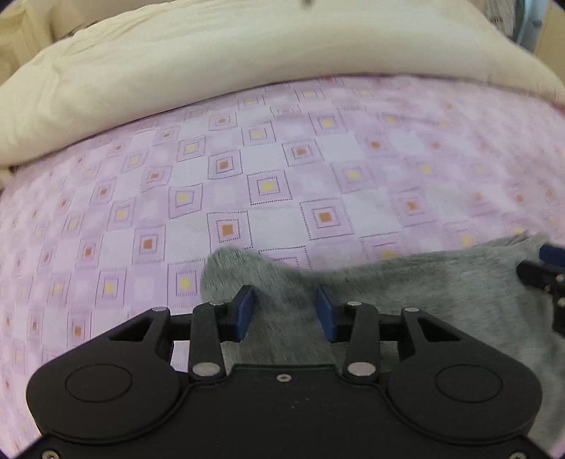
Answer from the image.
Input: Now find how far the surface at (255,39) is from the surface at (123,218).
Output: Around 13.1 inches, point to point.
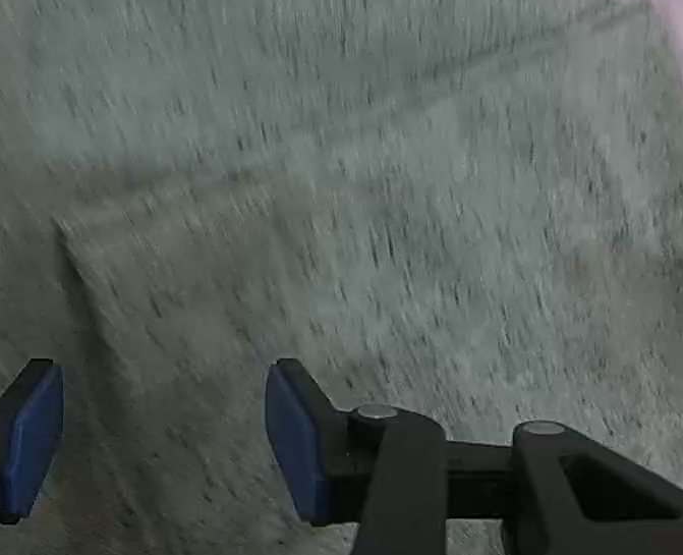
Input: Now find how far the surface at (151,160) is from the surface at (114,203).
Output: Around 0.7 inches, point to point.
